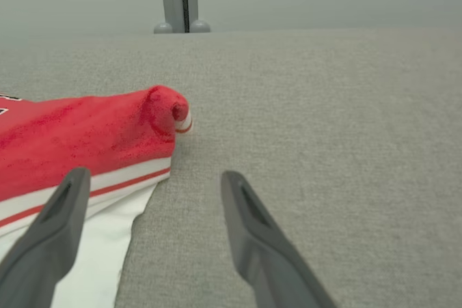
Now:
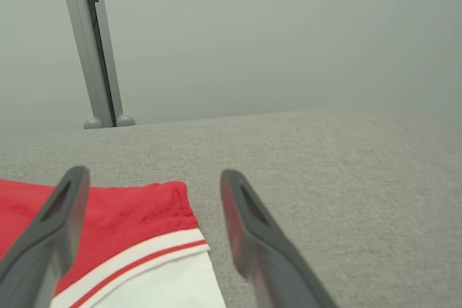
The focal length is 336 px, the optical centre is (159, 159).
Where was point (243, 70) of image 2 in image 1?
out of view
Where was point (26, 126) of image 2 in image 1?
[92, 27]
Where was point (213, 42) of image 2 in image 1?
out of view
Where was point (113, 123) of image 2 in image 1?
[186, 28]
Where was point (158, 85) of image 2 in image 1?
out of view
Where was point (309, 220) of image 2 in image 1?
[457, 163]
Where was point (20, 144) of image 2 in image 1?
[101, 46]
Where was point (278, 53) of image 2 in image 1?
out of view
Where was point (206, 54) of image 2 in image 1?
out of view
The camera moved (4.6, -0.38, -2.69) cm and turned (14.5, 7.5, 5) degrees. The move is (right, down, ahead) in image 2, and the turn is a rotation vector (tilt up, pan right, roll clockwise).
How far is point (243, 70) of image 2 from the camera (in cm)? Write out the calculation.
Same point in image 1: out of view, so can't triangulate
Depth ~ 63.8 cm
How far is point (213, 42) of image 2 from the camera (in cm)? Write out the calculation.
Same point in image 1: out of view, so can't triangulate
Depth ~ 61.4 cm
